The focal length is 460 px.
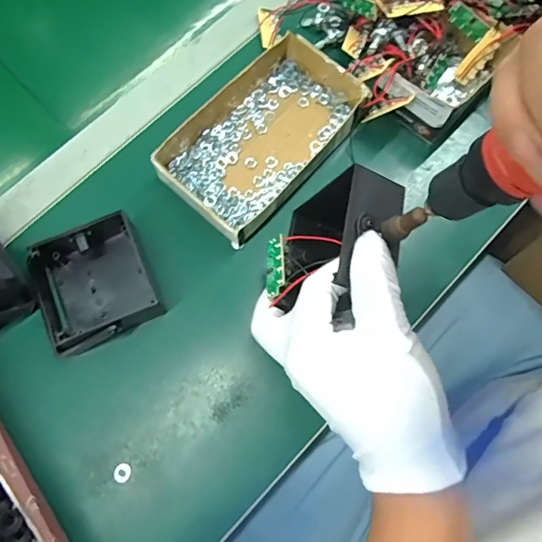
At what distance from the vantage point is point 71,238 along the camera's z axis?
37.0cm

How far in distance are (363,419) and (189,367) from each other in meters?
0.170

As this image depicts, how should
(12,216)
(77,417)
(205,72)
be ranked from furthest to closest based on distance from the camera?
1. (205,72)
2. (12,216)
3. (77,417)

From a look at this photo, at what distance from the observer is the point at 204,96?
1.495ft

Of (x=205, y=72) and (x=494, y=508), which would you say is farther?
(x=205, y=72)

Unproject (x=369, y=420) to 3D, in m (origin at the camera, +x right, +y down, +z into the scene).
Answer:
(0.052, 0.079, 0.247)

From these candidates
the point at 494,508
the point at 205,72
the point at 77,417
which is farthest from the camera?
the point at 205,72

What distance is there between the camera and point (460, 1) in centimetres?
39.9

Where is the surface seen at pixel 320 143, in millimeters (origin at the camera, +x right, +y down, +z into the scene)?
(45, -117, 426)

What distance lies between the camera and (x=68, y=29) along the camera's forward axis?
71.7 cm

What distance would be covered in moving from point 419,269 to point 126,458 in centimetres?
29.3

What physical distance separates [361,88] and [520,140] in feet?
0.855

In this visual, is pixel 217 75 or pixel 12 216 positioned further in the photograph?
pixel 217 75

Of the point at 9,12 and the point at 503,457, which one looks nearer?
the point at 503,457

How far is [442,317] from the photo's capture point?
52.9 centimetres

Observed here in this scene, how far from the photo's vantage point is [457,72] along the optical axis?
426 millimetres

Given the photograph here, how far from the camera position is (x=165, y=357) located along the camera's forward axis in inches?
14.80

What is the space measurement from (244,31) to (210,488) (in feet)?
1.374

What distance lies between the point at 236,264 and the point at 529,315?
1.126 ft

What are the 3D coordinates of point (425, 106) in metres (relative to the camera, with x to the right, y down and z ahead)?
(0.131, -0.140, 0.395)

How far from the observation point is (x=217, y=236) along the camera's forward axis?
1.332 feet

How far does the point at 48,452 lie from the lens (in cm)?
35.1

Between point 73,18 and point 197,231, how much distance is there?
51.9 cm
